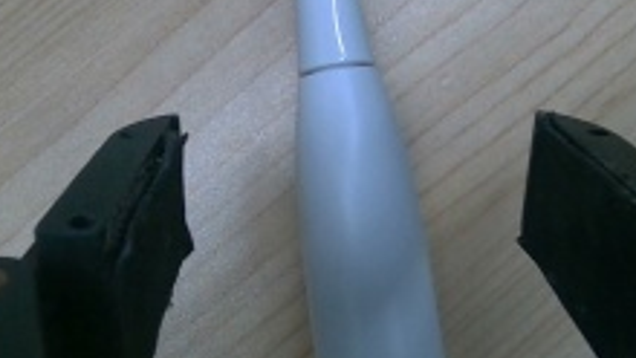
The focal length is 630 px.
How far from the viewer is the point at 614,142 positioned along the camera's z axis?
0.086 m

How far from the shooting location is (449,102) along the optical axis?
0.138 meters

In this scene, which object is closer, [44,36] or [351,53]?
[351,53]

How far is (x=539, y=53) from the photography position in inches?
5.38

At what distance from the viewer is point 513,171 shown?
13.7 cm

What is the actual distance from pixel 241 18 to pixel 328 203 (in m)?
0.050

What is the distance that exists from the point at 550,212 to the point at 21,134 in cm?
11.7

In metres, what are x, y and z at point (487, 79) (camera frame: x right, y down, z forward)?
(0.037, -0.022, 0.137)

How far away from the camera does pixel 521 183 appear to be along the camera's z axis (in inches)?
5.40

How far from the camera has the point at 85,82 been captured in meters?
0.144

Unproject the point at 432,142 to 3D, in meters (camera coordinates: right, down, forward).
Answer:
(0.025, -0.008, 0.138)

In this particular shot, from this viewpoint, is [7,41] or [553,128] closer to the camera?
[553,128]

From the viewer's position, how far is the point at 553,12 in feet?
0.447

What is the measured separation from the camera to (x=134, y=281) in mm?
76

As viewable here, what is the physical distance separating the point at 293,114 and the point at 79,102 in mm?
51

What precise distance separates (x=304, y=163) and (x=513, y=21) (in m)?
0.057

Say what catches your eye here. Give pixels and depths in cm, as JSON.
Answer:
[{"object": "slim white plastic electric toothbrush", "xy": [359, 212], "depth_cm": 11.8}]

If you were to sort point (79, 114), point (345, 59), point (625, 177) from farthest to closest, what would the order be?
1. point (79, 114)
2. point (345, 59)
3. point (625, 177)
